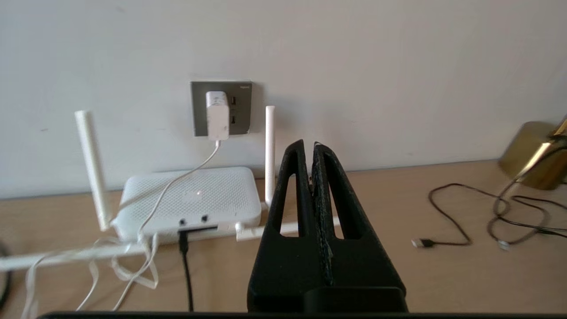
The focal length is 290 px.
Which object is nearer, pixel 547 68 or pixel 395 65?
pixel 395 65

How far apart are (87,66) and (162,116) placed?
0.116 meters

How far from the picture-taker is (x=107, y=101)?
41.9 cm

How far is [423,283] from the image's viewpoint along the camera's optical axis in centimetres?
40.6

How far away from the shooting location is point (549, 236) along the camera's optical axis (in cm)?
50.9

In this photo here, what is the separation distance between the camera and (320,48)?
17.75 inches

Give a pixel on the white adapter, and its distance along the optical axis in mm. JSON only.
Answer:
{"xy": [218, 115], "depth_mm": 426}

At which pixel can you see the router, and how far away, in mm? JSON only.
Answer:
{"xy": [194, 196], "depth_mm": 443}

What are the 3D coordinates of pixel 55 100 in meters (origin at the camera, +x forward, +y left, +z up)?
(0.401, 0.325, 0.089)

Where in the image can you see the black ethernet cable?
[185, 261]

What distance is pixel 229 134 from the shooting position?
0.492m

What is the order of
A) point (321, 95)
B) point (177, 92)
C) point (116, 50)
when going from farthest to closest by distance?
point (321, 95) > point (177, 92) > point (116, 50)

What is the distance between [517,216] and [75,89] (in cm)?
78.4

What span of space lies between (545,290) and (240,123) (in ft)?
1.729

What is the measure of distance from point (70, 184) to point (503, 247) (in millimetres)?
739

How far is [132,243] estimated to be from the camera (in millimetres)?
397

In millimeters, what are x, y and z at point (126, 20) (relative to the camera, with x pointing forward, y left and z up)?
(369, 206, 186)

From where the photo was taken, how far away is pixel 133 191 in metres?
0.451

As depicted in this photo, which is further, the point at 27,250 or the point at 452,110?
the point at 452,110

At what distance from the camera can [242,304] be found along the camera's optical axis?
0.355 metres

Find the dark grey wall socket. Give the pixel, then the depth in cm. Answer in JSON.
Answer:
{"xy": [243, 95], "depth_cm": 45.9}
